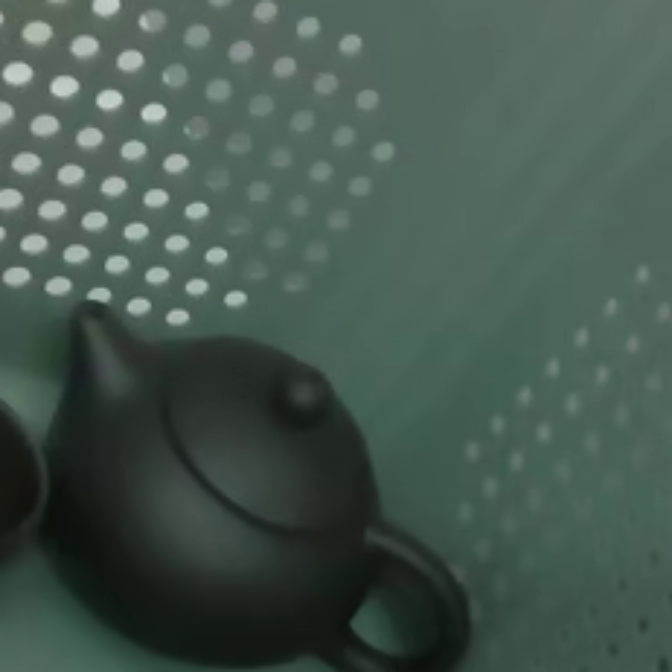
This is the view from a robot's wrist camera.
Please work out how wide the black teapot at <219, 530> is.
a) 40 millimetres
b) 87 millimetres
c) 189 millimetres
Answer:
b) 87 millimetres
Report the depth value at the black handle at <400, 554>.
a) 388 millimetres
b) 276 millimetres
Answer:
a) 388 millimetres
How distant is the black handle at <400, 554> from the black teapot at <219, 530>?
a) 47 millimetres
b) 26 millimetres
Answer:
a) 47 millimetres
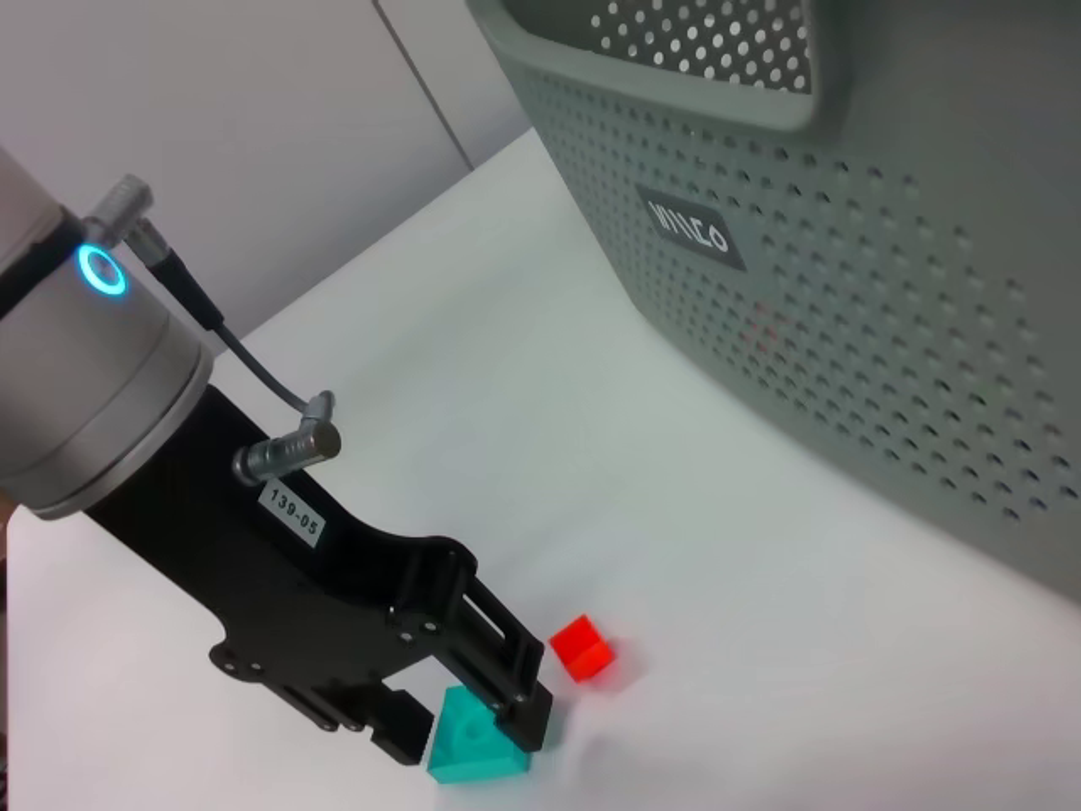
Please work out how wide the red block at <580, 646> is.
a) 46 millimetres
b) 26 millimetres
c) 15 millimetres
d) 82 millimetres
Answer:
c) 15 millimetres
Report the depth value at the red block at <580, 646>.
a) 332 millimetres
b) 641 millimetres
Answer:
a) 332 millimetres
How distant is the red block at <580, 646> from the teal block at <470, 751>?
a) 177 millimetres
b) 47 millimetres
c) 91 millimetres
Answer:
b) 47 millimetres
